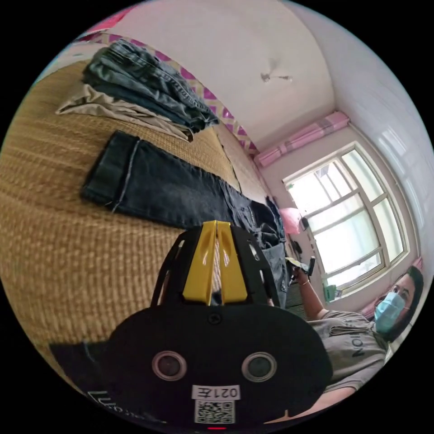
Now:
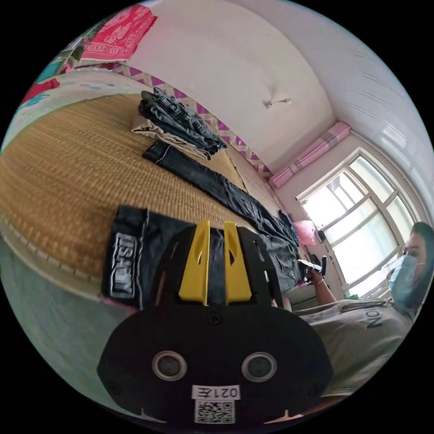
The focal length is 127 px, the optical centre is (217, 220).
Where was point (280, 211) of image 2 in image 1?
[268, 198]
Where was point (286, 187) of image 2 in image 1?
[273, 167]
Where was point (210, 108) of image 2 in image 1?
[197, 74]
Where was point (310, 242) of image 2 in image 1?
[294, 231]
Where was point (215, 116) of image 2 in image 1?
[202, 84]
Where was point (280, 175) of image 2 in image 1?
[268, 154]
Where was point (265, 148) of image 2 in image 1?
[254, 125]
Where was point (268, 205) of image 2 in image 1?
[257, 193]
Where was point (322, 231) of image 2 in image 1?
[306, 218]
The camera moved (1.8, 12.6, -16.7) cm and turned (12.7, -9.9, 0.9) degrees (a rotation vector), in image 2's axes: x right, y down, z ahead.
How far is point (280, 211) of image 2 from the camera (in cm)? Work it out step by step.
Match in image 1: (268, 198)
Lens distortion: too large to triangulate
Estimated depth: about 124.8 cm
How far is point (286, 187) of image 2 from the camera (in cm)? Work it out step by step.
Match in image 1: (273, 167)
Lens distortion: too large to triangulate
Estimated depth: about 216.8 cm
